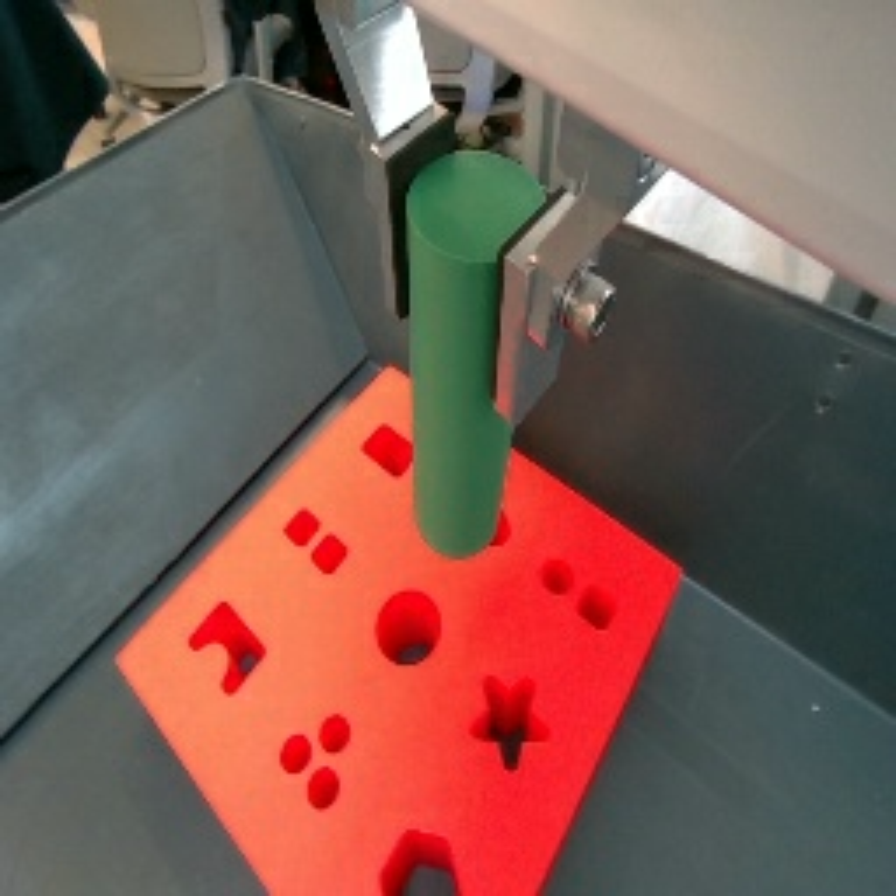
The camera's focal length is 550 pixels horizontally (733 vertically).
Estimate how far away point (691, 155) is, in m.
0.070
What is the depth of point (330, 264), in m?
0.480
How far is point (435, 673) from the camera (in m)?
0.285
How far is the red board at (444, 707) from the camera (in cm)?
28.5
